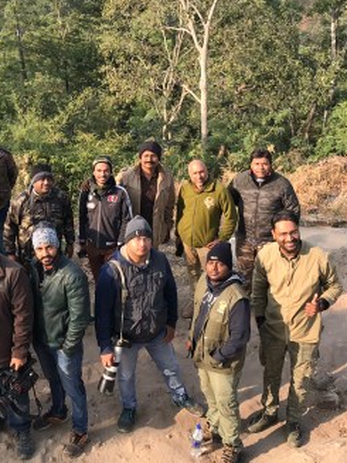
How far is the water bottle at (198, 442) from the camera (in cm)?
432.2
